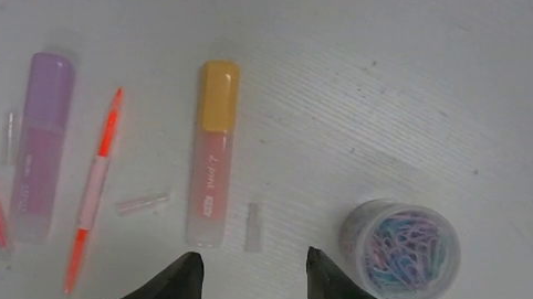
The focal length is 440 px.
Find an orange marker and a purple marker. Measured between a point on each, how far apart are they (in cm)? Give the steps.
Orange marker: pixel (96, 178), depth ≈ 27.9 cm
Purple marker: pixel (50, 85), depth ≈ 26.3 cm
Gap across the image ≈ 6.0 cm
Depth gap = 27.9 − 26.3 = 1.6 cm
Straight-line distance = √(gap across the image² + depth gap²) = √(6.0² + 1.6²) = 6.2 cm
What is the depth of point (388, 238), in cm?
24.7
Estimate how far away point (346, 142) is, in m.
0.291
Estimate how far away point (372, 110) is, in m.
0.290
